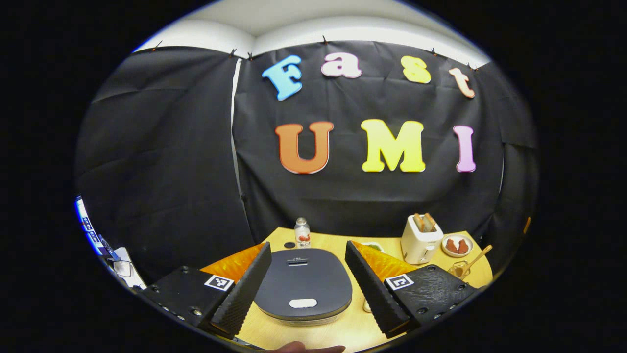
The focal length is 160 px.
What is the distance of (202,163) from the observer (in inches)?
28.20

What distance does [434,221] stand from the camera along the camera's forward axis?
42.5 cm

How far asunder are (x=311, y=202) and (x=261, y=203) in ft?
1.143

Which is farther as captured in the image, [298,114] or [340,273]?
[298,114]

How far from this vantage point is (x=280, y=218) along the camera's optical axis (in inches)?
37.15

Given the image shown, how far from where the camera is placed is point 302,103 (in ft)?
2.668

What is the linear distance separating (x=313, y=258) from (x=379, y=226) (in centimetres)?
56.2

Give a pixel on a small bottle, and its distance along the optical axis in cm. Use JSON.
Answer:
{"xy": [302, 233], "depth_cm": 55.6}

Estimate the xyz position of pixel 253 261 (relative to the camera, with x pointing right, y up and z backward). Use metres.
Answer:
(-0.046, -0.076, -0.100)

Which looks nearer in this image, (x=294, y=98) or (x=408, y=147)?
(x=408, y=147)

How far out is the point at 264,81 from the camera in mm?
818

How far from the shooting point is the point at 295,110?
32.66 inches

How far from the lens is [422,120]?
620 mm

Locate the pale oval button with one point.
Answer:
(303,303)

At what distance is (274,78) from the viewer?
0.805m

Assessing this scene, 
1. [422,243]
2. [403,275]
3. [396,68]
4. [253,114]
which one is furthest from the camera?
[253,114]

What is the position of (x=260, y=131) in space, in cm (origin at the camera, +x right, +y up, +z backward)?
(-31.4, 31.9, -89.6)

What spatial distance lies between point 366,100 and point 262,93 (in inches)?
25.32

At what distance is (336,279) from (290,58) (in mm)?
1245

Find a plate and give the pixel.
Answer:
[456,244]
